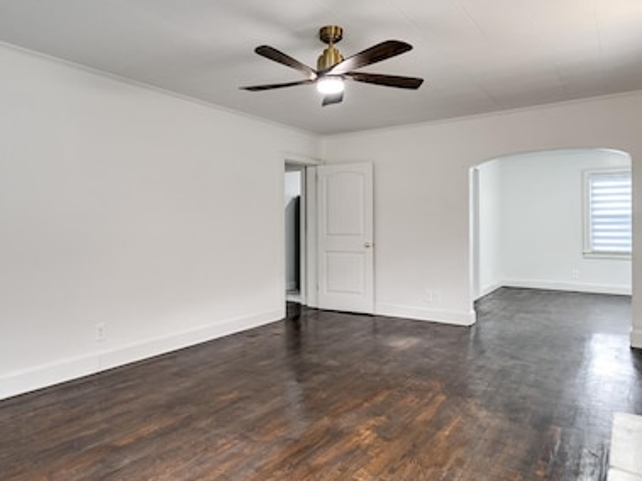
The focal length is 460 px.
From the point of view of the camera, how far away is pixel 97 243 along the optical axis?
370 centimetres

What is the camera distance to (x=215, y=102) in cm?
472

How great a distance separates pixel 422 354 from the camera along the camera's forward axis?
4.45 metres

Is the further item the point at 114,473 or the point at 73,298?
the point at 73,298

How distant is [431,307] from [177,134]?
3696 mm

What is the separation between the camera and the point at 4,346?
3.06 metres

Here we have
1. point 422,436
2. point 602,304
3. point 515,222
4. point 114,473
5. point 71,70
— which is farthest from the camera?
point 515,222

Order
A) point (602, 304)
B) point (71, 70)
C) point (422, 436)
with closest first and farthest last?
point (422, 436) < point (71, 70) < point (602, 304)

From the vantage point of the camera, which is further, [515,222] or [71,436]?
[515,222]

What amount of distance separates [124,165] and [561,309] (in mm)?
6029

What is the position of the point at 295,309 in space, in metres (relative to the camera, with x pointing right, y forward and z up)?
(-0.41, 6.66, -0.99)

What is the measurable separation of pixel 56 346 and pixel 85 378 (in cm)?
36

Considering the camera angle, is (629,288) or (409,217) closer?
(409,217)

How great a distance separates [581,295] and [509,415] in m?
5.75

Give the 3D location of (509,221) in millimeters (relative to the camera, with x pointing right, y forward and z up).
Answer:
(3434, 9039, 370)

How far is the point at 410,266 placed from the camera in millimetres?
6089

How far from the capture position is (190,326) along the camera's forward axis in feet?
15.1

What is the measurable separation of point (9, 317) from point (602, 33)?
460 centimetres

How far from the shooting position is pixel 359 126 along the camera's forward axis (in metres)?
6.03

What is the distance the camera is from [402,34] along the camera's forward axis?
3166 mm

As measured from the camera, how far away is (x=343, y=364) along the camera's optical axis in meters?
4.10

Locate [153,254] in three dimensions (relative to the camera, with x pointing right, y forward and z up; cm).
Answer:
(-159, 418, -13)

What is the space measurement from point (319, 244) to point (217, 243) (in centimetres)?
205
